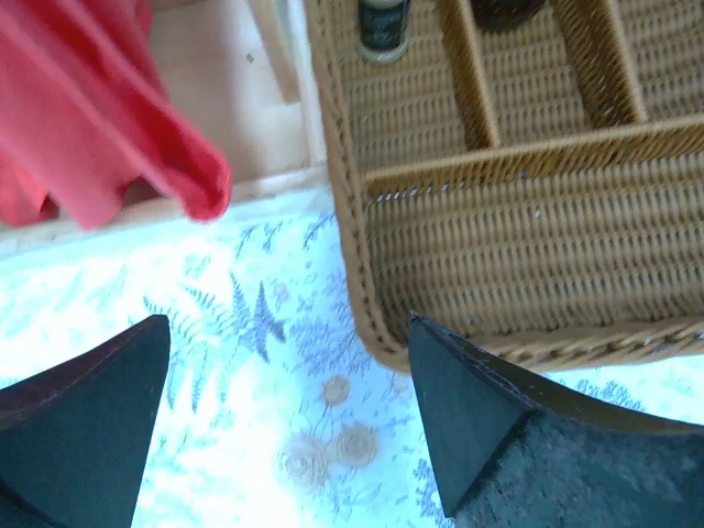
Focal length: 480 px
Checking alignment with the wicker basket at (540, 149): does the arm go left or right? Right.
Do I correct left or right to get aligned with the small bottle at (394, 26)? Right.
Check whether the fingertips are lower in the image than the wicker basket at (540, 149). Yes.
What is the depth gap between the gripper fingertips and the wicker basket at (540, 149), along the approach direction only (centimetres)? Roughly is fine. Roughly 16 cm.
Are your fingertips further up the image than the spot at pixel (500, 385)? Yes.
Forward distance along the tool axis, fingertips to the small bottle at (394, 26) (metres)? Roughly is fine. Roughly 0.27 m.
